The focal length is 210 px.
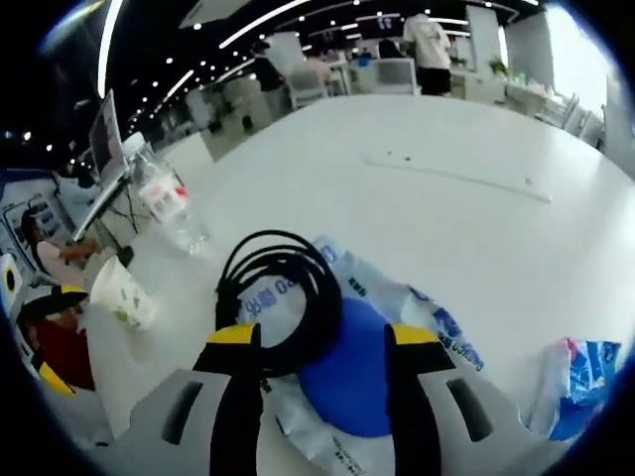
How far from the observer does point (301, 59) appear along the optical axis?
7.050ft

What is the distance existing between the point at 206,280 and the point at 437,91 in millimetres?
2590

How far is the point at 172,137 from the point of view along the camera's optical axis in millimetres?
3453

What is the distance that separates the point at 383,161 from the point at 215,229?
10.44 inches

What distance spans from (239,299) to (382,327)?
118 mm

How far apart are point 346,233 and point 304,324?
0.11m

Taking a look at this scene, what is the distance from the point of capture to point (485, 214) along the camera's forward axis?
17.6 cm

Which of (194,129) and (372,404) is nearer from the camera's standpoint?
(372,404)

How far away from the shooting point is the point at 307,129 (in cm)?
50.0

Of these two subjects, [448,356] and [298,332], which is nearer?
[448,356]

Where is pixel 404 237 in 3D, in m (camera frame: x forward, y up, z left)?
(0.186, -0.003, -0.077)

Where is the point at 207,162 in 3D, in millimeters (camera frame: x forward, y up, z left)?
(1660, 667, 1053)

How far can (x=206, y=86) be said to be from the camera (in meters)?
3.31

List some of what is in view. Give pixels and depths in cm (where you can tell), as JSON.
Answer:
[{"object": "cable coil", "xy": [283, 288]}, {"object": "bottle", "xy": [164, 203], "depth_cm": 19.4}, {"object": "bag", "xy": [427, 312], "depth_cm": 12.5}]

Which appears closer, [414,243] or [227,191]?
[414,243]

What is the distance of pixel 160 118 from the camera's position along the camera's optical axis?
9.967 ft

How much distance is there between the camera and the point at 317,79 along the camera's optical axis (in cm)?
216.7

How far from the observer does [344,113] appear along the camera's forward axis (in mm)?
545
